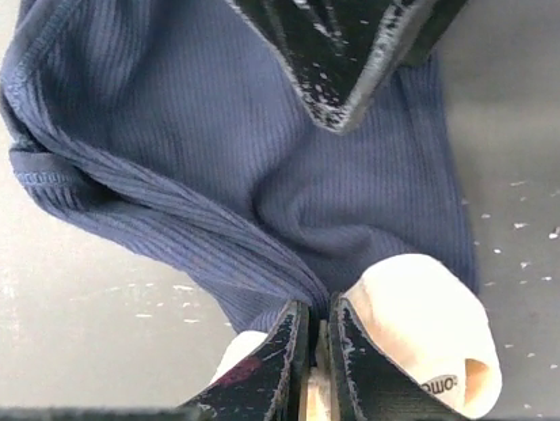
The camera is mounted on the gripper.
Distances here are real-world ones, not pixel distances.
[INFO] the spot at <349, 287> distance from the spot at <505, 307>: 2.2in
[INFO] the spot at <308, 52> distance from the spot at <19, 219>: 5.4in
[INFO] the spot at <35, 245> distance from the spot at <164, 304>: 2.1in
